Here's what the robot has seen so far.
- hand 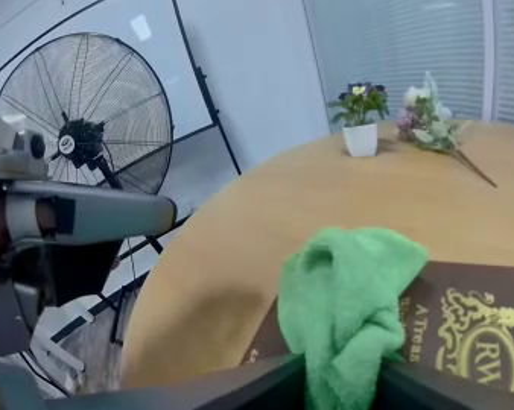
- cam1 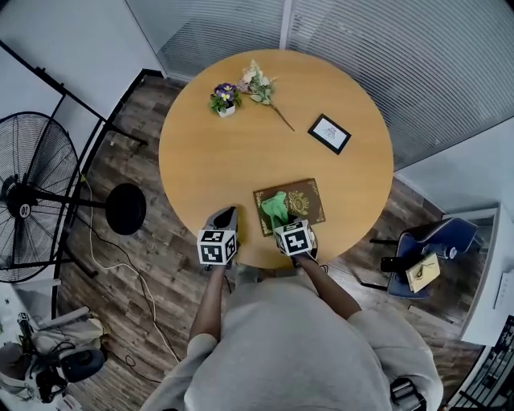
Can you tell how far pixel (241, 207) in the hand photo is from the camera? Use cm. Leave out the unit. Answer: 43.5
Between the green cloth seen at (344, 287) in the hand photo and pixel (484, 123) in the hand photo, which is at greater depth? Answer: pixel (484, 123) in the hand photo
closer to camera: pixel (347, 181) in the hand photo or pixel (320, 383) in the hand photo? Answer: pixel (320, 383) in the hand photo
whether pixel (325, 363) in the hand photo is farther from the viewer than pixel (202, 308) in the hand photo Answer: no
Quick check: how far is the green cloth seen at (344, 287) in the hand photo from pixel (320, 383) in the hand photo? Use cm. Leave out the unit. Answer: 3.5
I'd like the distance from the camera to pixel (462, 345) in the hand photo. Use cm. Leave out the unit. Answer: 7.1
